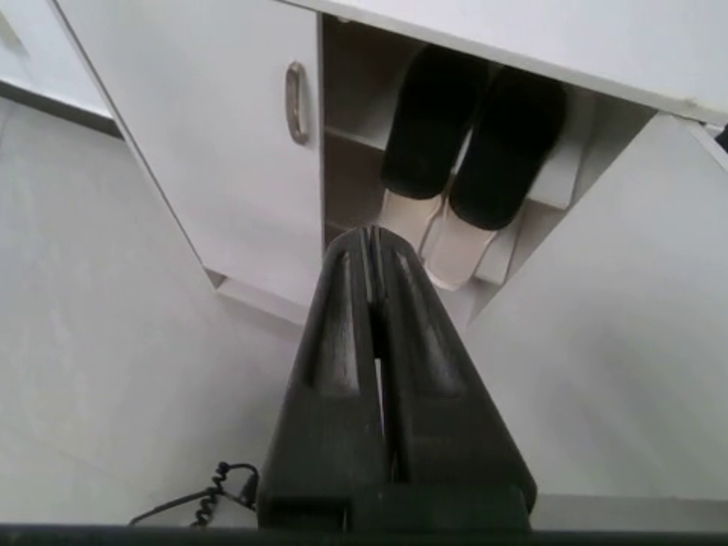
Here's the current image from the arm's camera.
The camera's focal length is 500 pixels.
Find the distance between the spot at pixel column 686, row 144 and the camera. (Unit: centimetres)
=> 36.0 cm
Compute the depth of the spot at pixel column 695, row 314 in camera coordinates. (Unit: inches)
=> 16.2 in
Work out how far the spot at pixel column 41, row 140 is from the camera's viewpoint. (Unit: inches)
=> 51.8 in
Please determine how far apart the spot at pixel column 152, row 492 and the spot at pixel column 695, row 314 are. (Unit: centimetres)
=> 108.0 cm
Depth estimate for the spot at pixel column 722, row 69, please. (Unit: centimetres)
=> 36.7 cm
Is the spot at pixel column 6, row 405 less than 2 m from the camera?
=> yes
